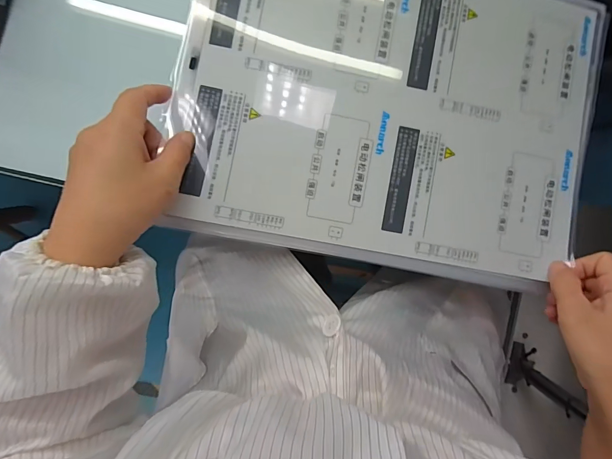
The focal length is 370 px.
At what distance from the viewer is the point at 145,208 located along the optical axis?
0.881 feet

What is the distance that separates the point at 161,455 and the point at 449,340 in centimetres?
28.8

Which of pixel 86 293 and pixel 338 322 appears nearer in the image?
pixel 86 293

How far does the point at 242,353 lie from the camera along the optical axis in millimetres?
319

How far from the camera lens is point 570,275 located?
0.288 m

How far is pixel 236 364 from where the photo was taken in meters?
0.319

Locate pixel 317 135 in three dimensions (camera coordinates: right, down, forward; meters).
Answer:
(0.011, -0.085, 0.325)

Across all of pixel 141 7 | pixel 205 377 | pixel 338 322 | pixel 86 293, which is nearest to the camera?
pixel 86 293

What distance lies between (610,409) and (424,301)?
0.174 metres

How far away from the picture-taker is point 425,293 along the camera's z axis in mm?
398

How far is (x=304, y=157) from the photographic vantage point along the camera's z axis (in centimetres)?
32.7

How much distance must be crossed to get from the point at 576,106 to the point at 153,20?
1.892 feet

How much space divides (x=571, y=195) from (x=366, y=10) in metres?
0.259

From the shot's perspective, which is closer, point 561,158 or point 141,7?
point 561,158

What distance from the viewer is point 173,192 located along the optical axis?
28.8 centimetres

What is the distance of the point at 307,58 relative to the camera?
0.322 metres

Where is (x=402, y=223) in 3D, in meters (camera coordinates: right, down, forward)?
(0.089, -0.007, 0.326)

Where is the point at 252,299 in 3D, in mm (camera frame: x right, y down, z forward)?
(-53, 71, 394)

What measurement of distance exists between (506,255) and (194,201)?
28.4cm

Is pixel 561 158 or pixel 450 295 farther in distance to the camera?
pixel 450 295

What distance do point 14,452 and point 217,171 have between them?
22.7cm

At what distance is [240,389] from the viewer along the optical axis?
0.302 m

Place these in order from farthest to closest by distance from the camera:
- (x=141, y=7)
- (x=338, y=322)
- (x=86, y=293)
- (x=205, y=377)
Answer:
(x=141, y=7) → (x=205, y=377) → (x=338, y=322) → (x=86, y=293)
